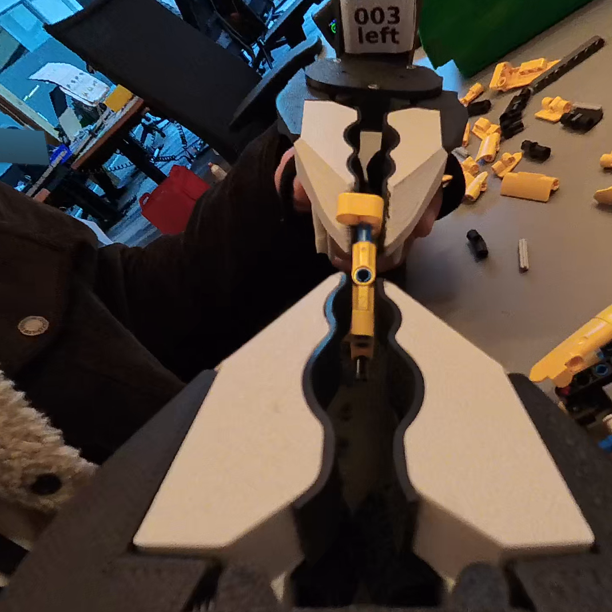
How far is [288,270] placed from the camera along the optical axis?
0.354 meters

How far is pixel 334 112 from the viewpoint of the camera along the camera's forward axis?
0.217 m

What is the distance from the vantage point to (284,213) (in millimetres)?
325

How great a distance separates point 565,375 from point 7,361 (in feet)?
0.957

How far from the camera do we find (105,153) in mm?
3451

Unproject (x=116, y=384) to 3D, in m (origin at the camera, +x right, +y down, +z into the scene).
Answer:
(-0.119, 0.053, 0.322)

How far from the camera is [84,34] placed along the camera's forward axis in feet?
3.329

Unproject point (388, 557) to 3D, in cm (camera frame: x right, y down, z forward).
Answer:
(3.8, 11.1, 19.3)

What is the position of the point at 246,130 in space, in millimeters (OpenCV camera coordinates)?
(-112, -377, 1052)

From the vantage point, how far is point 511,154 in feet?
1.040

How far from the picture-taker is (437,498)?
0.216 feet

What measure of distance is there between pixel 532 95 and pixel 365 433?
11.51 inches

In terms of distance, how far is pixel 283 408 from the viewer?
8.7 cm

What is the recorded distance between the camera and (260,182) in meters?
0.334
